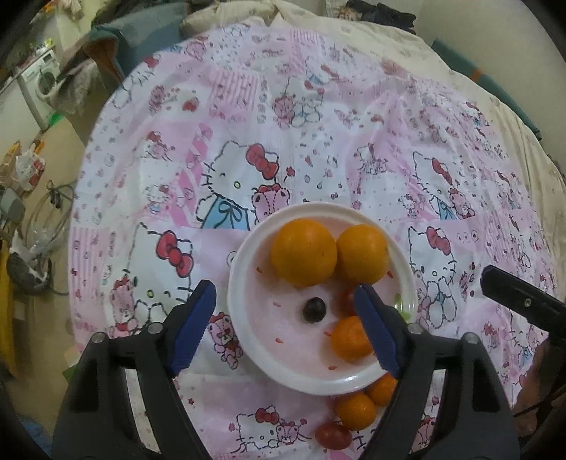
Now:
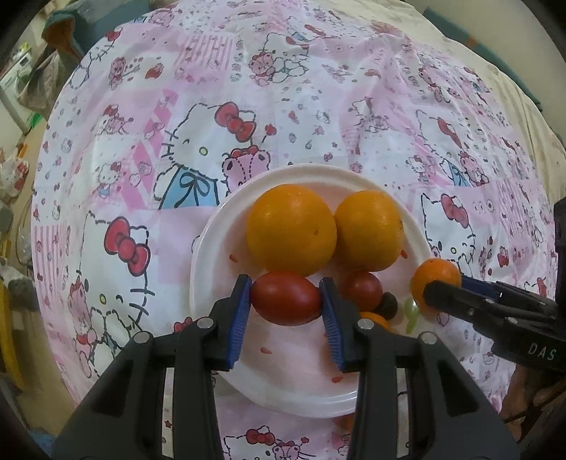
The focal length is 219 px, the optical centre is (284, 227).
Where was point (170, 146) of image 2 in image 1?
[208, 177]
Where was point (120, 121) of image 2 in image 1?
[164, 148]
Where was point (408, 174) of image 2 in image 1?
[399, 210]
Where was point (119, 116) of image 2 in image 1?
[162, 143]
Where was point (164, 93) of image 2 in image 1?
[200, 127]
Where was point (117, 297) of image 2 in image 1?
[165, 293]
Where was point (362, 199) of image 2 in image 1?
[357, 231]
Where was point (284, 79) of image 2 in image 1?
[302, 124]
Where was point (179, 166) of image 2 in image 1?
[217, 195]
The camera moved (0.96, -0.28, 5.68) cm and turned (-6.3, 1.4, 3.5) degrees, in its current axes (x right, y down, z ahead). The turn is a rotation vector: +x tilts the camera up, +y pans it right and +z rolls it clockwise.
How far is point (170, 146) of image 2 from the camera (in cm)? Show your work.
In image 1: (208, 177)
Lens distortion: too large to triangulate
Depth by eye ≈ 18.0 cm
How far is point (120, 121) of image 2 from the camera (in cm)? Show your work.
In image 1: (164, 148)
Lens distortion: too large to triangulate
Depth by eye ≈ 16.8 cm
